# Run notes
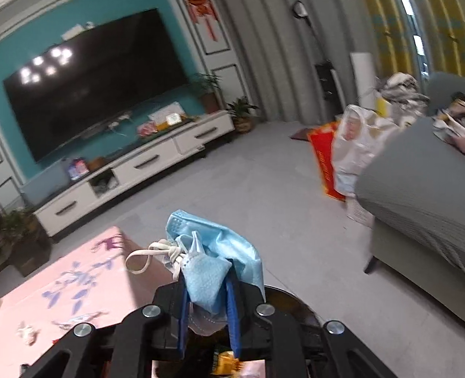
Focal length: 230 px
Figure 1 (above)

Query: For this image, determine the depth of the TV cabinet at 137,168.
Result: Around 72.4 in
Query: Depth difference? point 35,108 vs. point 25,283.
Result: Around 36.6 in
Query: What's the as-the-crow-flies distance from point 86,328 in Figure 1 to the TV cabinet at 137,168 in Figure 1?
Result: Around 76.8 in
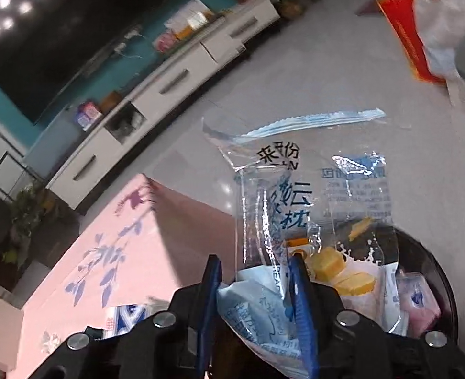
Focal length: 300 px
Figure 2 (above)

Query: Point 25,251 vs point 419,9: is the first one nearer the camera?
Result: No
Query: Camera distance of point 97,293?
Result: Around 17.7 in
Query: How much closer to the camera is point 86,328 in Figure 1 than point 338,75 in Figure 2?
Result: 44.6 in
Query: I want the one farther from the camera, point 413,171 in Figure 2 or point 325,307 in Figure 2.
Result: Point 413,171 in Figure 2
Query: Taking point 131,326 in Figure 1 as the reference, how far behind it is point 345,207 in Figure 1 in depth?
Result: Around 37.0 in
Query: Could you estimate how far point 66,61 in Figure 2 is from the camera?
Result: Around 66.1 in
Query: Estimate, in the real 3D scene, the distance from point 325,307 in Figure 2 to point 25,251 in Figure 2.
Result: Around 134.2 in
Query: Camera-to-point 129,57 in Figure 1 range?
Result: Around 68.2 in
